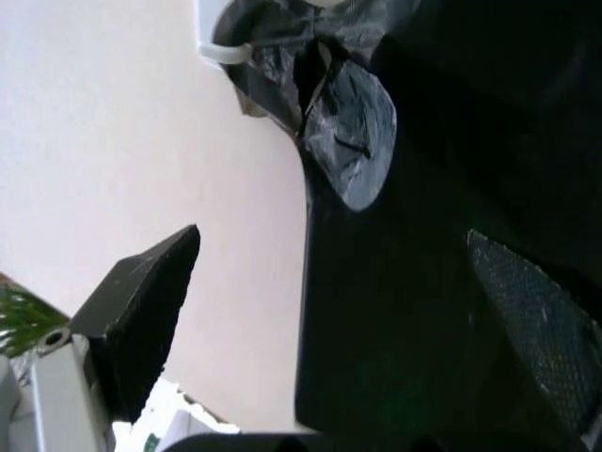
**For this image, determine the depth of pixel (x=178, y=25). Measure in centimetres. Leave out the unit.**
20.6

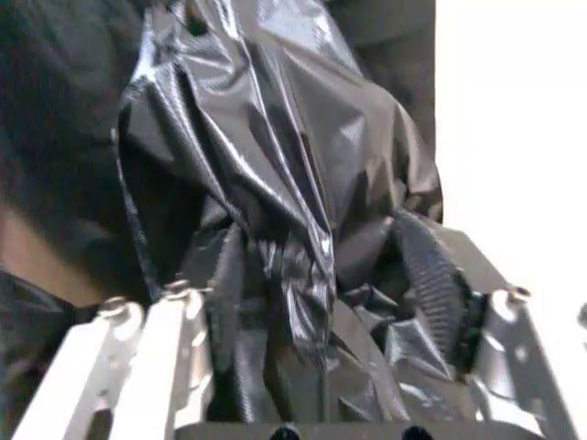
**For this image, determine the depth of pixel (x=529, y=109). Measure in centimetres. Leave out the unit.**
19.1

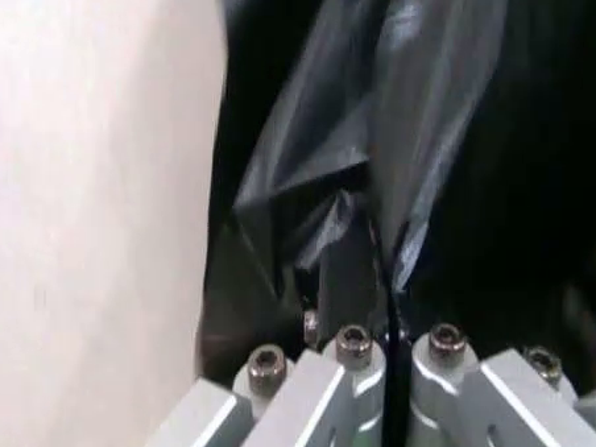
**For this image, determine the depth of pixel (x=38, y=331). Measure in centimetres. Leave out the unit.**
30.0

